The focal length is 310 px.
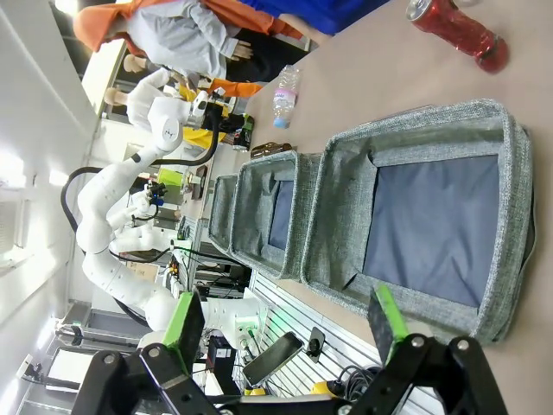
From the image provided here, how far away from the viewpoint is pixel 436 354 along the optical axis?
9.2 cm

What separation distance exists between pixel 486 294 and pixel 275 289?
2.759 feet

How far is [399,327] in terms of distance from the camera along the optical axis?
0.10 meters

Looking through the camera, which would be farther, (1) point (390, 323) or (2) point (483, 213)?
(2) point (483, 213)

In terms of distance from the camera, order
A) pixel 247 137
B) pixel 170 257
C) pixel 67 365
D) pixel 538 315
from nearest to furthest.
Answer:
1. pixel 538 315
2. pixel 247 137
3. pixel 170 257
4. pixel 67 365

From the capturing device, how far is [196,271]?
2515mm

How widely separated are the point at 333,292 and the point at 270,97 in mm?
739

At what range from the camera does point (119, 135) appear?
5181 millimetres

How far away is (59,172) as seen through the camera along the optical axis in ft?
11.84

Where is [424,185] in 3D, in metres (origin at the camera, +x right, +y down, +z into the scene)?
(0.184, -0.035, 0.361)

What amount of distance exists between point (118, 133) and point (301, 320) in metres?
5.57

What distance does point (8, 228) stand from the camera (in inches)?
88.76

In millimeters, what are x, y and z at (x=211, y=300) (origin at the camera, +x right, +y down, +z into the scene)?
(-231, 305, 1057)

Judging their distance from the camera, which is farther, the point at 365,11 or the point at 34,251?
the point at 34,251

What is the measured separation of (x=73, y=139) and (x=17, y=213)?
189.3cm

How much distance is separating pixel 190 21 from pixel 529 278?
1366 mm

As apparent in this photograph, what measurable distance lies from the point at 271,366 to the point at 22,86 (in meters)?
3.04

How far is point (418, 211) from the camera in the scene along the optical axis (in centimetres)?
36.5

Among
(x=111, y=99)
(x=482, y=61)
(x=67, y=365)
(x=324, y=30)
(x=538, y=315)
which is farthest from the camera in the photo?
(x=67, y=365)

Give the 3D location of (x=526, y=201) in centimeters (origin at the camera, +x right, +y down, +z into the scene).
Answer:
(21.0, -1.0, 20.5)

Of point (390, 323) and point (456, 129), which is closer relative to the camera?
point (390, 323)

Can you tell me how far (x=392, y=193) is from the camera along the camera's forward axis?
41.2 centimetres

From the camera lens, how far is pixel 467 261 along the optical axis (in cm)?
28.9
